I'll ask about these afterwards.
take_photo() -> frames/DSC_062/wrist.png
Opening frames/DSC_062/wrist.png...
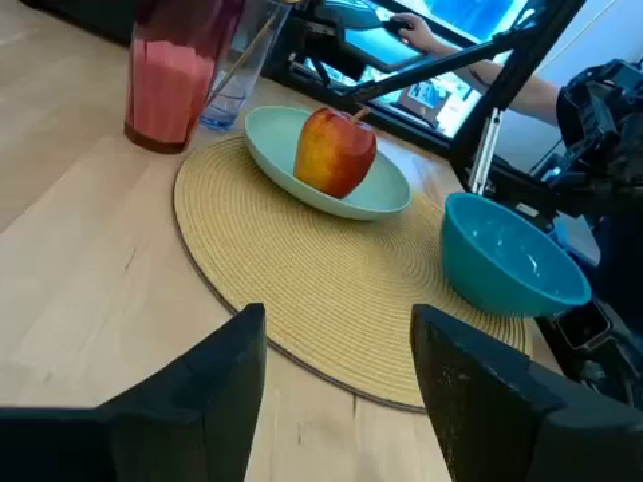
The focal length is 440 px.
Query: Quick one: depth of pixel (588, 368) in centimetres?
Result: 42.2 centimetres
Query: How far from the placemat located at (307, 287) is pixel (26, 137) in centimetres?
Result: 25.1 centimetres
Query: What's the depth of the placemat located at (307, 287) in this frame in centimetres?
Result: 33.5 centimetres
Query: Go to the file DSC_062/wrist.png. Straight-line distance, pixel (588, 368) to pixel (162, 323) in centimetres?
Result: 39.4 centimetres
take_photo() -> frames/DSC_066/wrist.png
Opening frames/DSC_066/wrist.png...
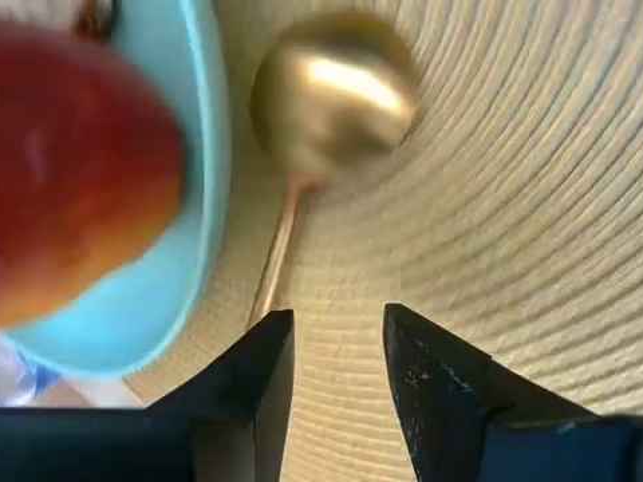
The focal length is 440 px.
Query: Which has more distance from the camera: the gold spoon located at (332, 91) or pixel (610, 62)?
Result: The gold spoon located at (332, 91)
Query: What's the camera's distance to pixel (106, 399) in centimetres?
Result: 22.8 centimetres
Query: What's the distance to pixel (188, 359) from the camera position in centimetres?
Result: 17.9 centimetres
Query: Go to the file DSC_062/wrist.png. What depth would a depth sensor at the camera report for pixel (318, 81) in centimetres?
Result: 71.8 centimetres
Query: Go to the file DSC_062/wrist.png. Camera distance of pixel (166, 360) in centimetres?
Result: 23.7 centimetres
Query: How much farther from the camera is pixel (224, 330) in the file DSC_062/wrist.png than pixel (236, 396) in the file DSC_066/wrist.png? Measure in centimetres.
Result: 2.6 centimetres
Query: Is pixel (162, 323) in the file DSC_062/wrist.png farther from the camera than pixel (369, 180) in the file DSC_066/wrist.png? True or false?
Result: True
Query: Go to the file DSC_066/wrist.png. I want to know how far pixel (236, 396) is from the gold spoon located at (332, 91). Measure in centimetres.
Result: 7.7 centimetres
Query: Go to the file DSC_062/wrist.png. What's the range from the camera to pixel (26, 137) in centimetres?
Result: 32.8 centimetres
